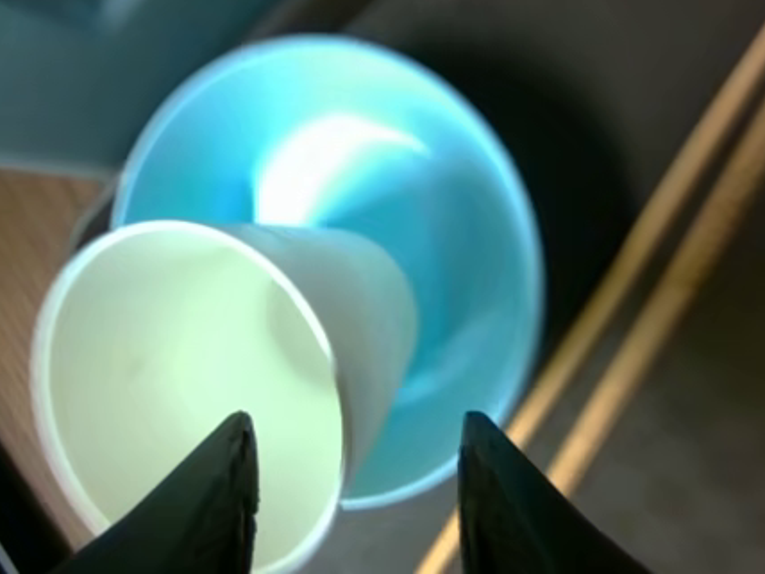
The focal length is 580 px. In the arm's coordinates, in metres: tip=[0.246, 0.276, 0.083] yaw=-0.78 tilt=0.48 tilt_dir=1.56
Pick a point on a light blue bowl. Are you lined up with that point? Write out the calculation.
Light blue bowl: pixel (313, 133)
Where the gripper would land: (369, 438)
Error right in the image ≈ -0.041 m
Error up in the image ≈ 0.063 m
Image right, in the arm's axes = (cos(yaw), sin(yaw)) = (cos(-0.78), sin(-0.78)) = (0.711, -0.703)
Image up, in the arm's axes = (-sin(yaw), cos(yaw)) = (0.703, 0.711)
Move = error right * image right + error up * image up = -0.041 * (0.711, -0.703) + 0.063 * (0.703, 0.711) = (0.015, 0.074) m
Target = tip + move = (0.246, 0.276) + (0.015, 0.074) = (0.261, 0.350) m
Length of the move = sqrt(0.015^2 + 0.074^2) = 0.076 m
Lined up (within 0.02 m)? 0.076 >= 0.02, so no
